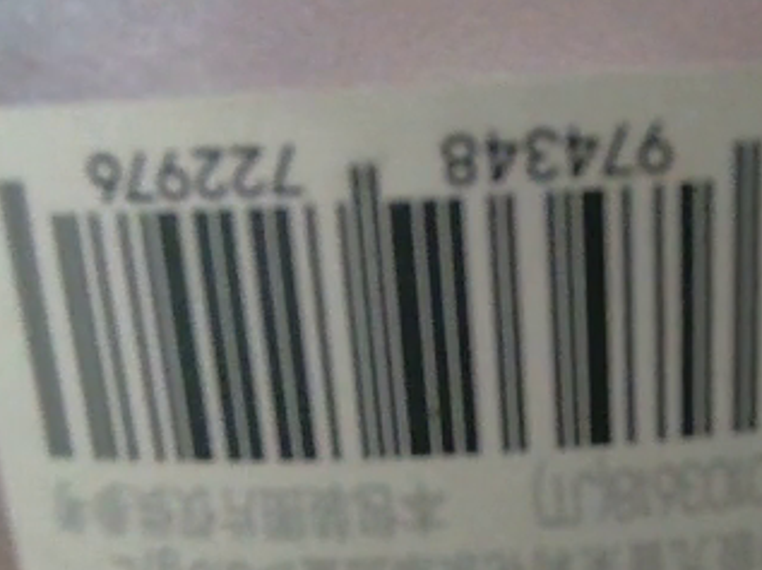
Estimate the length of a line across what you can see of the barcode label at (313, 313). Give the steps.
True span ≈ 3.9 cm
Opposite edges: (25, 330), (760, 289)
Span in pixels = √((760 − 25)² + (330 − 289)²) = 736 px
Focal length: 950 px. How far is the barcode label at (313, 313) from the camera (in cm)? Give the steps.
Distance = focal length × true span ÷ span in pixels = 950 × 3.9 ÷ 736 = 5.0 cm
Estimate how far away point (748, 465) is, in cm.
5.2
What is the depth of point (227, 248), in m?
0.05
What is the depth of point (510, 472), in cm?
5.1
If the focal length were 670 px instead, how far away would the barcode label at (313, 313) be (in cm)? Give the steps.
Distance = focal length × true span ÷ span in pixels = 670 × 3.9 ÷ 736 = 3.6 cm
